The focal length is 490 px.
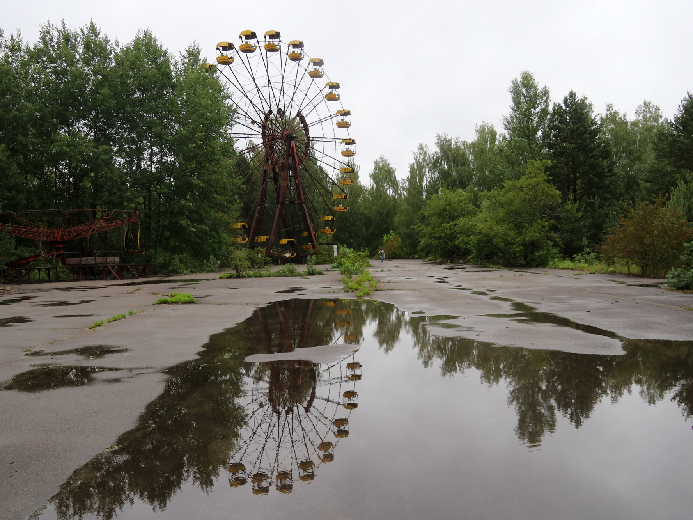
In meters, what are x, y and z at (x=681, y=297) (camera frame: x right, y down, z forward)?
(9.01, 1.00, 13.02)

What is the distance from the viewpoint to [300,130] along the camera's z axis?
4021 cm

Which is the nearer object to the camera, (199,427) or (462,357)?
(199,427)

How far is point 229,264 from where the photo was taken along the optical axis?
124ft

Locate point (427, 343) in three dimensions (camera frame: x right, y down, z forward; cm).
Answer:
(133, 137, 797)

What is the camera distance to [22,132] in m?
27.7

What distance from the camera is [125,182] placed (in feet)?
99.4

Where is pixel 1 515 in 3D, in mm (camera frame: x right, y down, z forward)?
(-2077, 1542, 2969)

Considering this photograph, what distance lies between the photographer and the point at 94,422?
4.56 metres

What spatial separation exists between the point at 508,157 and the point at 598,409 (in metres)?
42.3

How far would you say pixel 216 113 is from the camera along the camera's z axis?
1373 inches

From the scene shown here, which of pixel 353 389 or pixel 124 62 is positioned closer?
pixel 353 389

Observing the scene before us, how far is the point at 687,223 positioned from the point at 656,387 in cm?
1998

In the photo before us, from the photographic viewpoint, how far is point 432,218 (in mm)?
44157

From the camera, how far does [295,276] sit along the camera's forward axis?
27366mm

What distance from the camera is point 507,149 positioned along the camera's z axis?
44010mm

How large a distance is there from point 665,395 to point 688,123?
119 feet

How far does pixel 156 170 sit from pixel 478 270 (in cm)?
2128

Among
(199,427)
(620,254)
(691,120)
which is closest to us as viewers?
(199,427)

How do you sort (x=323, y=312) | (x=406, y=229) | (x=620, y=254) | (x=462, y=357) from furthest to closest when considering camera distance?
1. (x=406, y=229)
2. (x=620, y=254)
3. (x=323, y=312)
4. (x=462, y=357)

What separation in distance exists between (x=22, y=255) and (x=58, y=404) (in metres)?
23.9

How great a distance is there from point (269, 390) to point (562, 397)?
3103 millimetres

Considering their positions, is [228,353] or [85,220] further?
[85,220]
